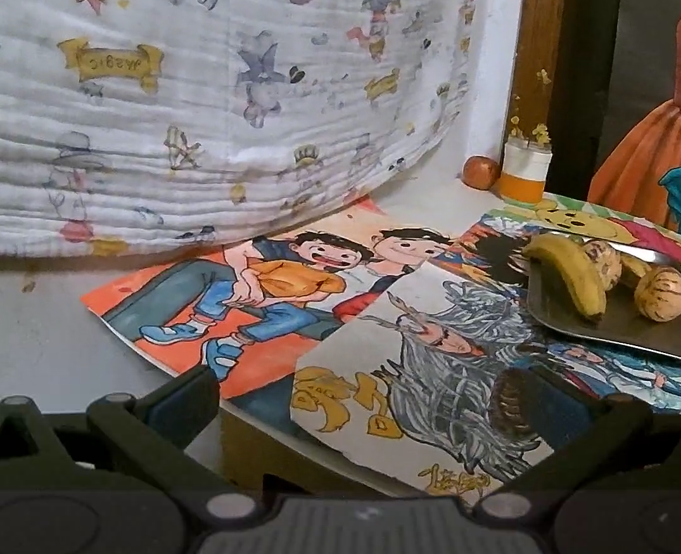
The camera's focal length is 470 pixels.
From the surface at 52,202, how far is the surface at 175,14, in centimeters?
14.2 cm.
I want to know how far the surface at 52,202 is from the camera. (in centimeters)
24.5 cm.
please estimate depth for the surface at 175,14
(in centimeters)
25.7 cm.
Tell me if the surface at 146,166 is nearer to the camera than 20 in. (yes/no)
Yes.
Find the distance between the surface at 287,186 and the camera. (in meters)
0.402 m.
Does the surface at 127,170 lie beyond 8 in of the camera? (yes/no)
Yes.
